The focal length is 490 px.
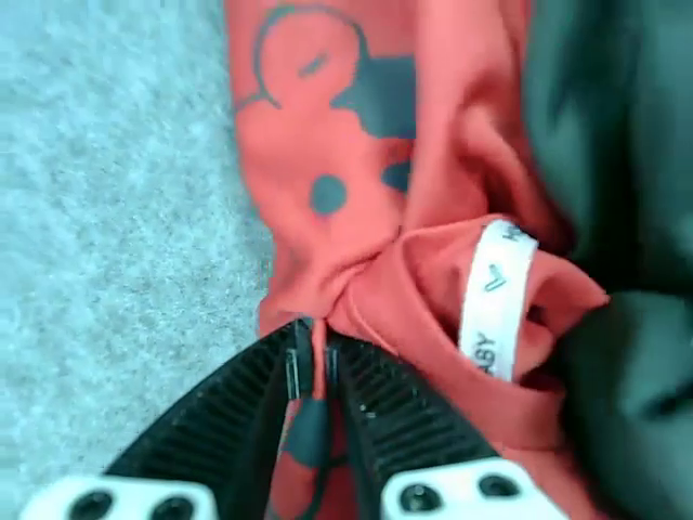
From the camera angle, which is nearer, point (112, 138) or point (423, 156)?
point (423, 156)

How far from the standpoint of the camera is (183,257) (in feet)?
0.520

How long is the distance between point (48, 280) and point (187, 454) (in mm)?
105

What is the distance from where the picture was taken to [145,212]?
0.157 metres

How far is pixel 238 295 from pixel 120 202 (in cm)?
4.7

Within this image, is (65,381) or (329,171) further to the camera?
(65,381)

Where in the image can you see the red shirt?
(326, 120)

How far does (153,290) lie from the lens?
6.30 inches

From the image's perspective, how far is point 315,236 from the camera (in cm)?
13.0

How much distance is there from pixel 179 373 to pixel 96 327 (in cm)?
3.1

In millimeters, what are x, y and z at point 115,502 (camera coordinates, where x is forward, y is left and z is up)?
(70, 31, -35)

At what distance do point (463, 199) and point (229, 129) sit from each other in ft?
0.251

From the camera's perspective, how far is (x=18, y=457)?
0.167m

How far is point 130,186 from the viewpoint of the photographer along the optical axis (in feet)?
0.513

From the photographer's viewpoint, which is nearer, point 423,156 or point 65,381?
point 423,156

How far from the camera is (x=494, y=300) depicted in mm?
106

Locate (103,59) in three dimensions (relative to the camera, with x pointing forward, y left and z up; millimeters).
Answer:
(152, 71, 60)

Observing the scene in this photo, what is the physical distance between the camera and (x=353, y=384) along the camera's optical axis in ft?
0.341
